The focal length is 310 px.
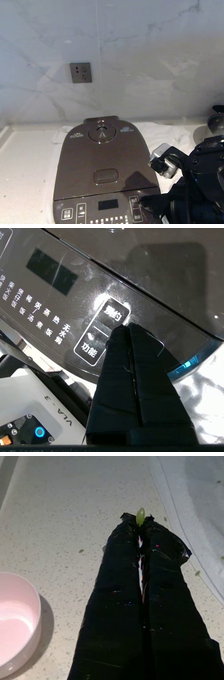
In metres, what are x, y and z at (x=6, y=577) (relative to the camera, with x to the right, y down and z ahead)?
(-0.121, 0.011, 0.347)

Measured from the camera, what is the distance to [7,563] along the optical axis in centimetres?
40.8

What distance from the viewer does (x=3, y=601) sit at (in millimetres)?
361

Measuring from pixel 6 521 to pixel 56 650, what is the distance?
0.752ft

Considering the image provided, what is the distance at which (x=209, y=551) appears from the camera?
39.1 centimetres

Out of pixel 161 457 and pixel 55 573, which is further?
pixel 161 457

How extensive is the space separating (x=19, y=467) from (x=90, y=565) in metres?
0.276

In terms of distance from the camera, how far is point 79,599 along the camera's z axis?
0.366 metres

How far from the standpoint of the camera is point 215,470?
0.492 meters

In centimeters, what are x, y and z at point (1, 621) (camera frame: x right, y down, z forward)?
(-12.9, 6.2, 35.3)

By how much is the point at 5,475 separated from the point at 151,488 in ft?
0.815

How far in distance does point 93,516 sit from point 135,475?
11.5cm

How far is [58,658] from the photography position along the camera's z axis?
12.77 inches

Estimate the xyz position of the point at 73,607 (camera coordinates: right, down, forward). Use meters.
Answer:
(-0.045, 0.047, 0.360)

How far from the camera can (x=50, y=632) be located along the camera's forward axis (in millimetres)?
344

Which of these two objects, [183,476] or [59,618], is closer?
[59,618]

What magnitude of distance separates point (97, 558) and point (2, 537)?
15.0cm

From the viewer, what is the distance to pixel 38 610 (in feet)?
1.026

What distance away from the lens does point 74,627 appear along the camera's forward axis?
345mm

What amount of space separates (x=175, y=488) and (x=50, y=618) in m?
0.279
